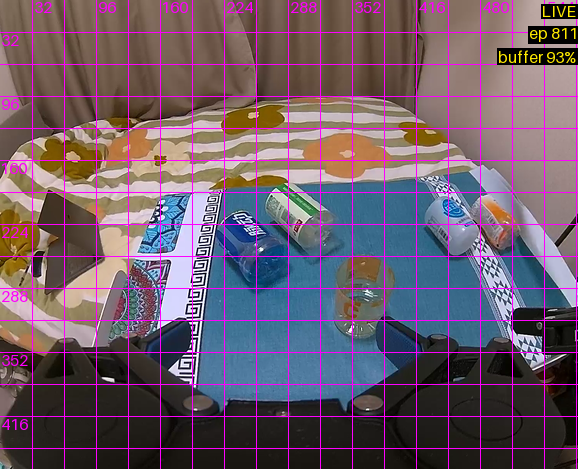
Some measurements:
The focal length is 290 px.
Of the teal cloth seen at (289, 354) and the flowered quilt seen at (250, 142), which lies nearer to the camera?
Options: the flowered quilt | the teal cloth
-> the teal cloth
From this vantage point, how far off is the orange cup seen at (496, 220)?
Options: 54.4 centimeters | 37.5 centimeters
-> 37.5 centimeters
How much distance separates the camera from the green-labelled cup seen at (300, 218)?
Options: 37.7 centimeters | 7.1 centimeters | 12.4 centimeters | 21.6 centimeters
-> 37.7 centimeters
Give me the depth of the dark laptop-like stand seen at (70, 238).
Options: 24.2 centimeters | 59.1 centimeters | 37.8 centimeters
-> 59.1 centimeters
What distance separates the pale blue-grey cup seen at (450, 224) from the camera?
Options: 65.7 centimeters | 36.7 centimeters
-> 36.7 centimeters
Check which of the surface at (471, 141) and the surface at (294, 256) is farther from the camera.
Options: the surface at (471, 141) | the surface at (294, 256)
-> the surface at (471, 141)
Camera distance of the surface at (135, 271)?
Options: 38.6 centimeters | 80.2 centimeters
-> 38.6 centimeters
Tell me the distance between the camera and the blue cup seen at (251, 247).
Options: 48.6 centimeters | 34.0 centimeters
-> 34.0 centimeters
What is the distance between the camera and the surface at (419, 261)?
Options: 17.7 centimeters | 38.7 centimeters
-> 38.7 centimeters
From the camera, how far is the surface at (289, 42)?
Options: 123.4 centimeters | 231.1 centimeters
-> 123.4 centimeters
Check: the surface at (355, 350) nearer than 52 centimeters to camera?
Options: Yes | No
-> Yes
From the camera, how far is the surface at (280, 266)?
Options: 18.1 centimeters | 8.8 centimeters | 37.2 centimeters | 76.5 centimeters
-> 37.2 centimeters
